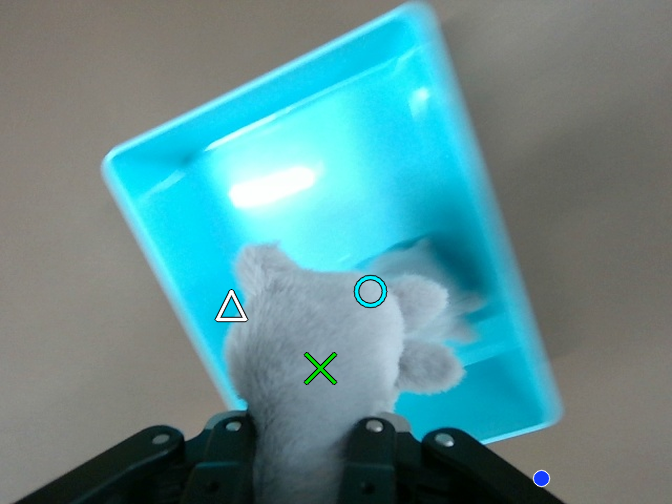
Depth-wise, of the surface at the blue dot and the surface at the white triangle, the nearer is the surface at the white triangle.
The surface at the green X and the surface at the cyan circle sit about 1.3 inches from each other.
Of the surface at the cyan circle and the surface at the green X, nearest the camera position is the surface at the green X.
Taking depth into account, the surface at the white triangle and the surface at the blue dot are 15.3 inches apart.
